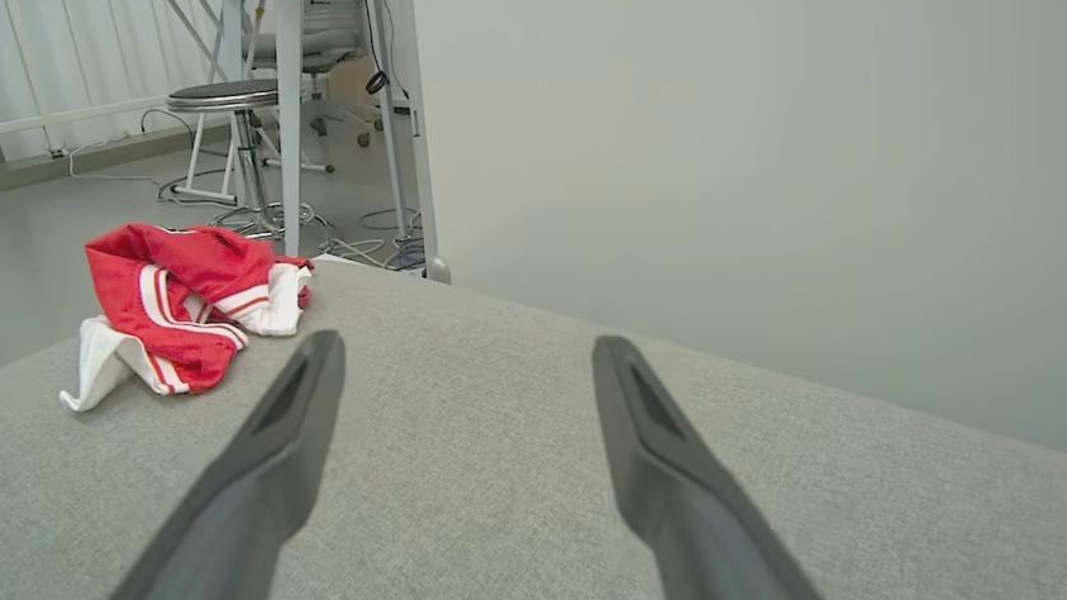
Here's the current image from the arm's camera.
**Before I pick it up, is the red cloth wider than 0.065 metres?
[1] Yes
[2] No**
1

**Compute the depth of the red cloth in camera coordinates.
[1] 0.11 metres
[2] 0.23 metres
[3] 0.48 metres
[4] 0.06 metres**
3

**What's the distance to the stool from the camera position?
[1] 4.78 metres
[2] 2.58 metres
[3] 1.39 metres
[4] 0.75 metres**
3

